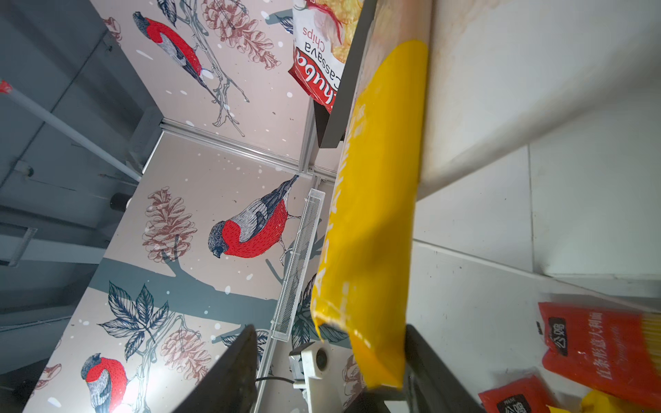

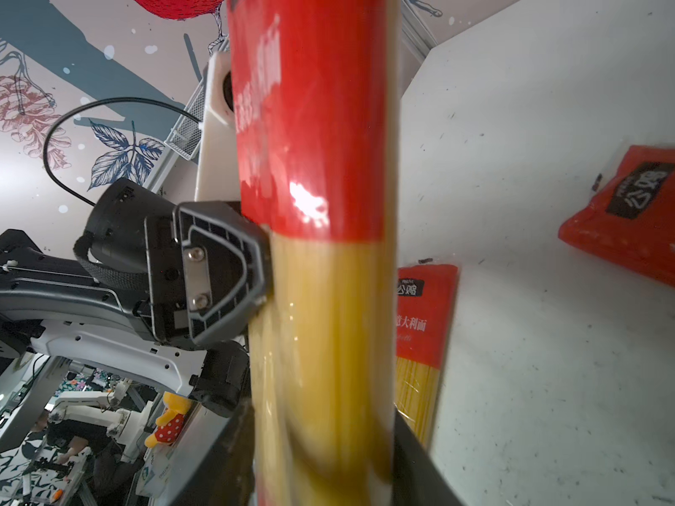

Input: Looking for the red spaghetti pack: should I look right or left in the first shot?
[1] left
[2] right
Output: [2]
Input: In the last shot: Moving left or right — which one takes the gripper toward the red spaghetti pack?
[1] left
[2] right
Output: [2]
